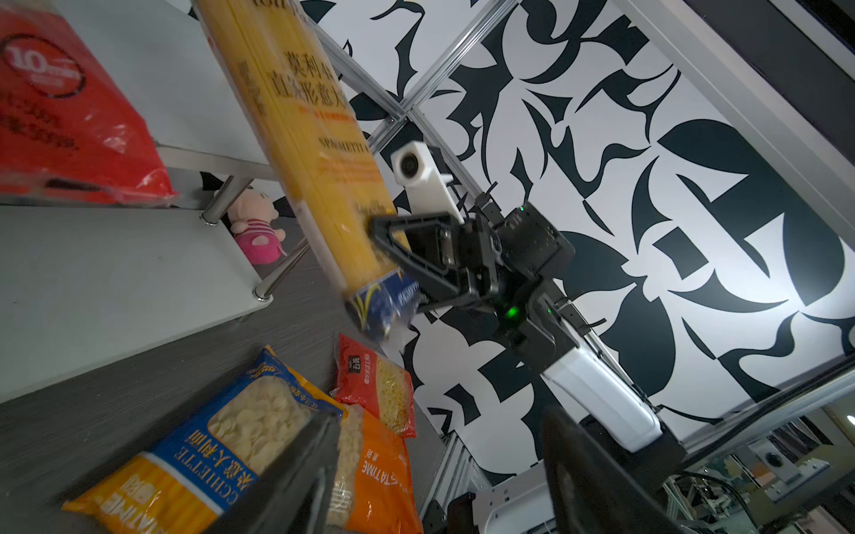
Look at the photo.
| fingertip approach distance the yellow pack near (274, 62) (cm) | 14 |
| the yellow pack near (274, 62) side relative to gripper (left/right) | left |
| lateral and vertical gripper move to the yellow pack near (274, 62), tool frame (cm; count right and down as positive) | [-9, -10] |
